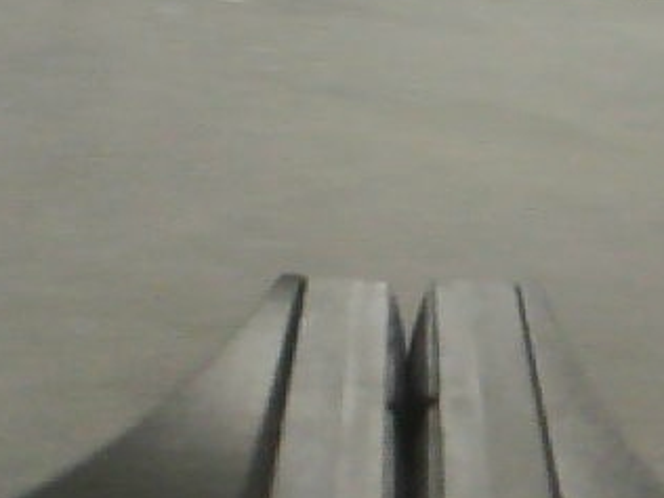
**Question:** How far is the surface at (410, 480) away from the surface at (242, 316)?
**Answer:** Looks like 0.30 meters.

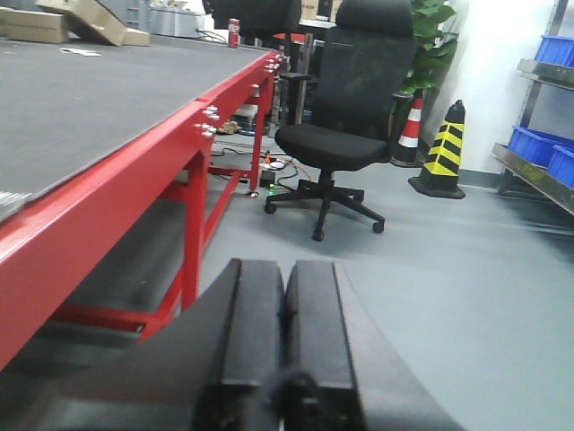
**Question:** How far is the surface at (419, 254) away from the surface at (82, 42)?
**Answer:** Looks like 1.70 meters.

